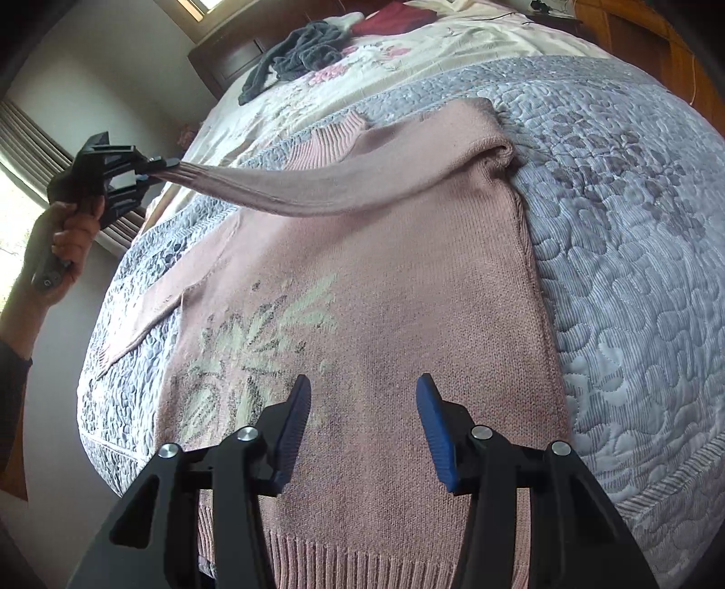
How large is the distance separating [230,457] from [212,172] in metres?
0.32

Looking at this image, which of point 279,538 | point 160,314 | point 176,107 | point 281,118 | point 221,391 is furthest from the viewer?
point 176,107

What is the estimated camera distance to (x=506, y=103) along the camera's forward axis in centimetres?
24.6

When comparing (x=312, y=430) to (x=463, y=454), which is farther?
(x=312, y=430)

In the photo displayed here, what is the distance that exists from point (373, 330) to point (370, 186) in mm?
161

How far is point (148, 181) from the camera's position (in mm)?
248

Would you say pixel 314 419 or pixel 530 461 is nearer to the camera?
pixel 530 461

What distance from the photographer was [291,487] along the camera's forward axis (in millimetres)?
179

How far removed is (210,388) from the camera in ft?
0.89

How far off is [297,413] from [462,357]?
10.8 cm

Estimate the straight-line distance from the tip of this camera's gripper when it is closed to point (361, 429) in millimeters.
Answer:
66

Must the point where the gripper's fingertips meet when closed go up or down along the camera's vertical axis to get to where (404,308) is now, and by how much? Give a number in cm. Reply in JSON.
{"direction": "up", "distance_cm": 3.7}

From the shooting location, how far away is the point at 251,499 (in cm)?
5.1

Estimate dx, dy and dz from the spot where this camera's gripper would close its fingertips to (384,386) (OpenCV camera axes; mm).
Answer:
(13, 15, 53)

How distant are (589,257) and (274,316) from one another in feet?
0.92

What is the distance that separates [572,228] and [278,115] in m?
0.82

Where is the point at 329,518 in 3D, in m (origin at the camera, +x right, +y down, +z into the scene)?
(-0.024, 0.150, 0.159)

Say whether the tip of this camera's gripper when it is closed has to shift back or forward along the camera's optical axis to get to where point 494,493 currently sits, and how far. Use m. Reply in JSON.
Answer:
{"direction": "back", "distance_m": 0.079}

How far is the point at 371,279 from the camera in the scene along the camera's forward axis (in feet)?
0.74

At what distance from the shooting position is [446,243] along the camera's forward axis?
0.20 metres

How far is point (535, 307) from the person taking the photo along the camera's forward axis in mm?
144

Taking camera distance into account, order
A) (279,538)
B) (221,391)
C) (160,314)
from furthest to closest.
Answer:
1. (160,314)
2. (221,391)
3. (279,538)

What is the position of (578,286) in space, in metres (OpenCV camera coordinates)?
(0.144, -0.016, 0.144)

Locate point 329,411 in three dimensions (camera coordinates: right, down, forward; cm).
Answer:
(-2.4, 7.4, 19.4)

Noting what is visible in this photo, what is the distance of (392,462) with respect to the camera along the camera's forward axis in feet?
0.52

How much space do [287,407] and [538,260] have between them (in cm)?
17.9

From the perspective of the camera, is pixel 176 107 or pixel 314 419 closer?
pixel 314 419
